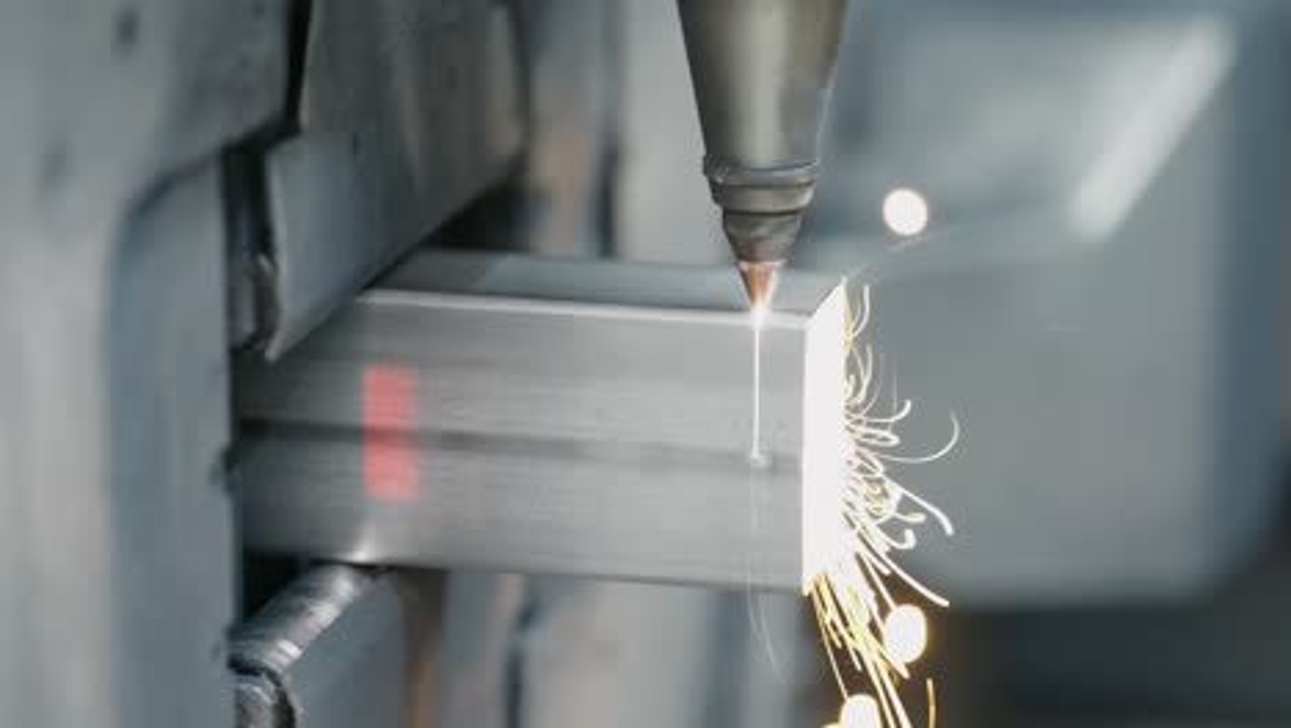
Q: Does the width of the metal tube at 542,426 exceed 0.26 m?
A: Nope.
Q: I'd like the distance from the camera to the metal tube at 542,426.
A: Approximately 1.38 m.
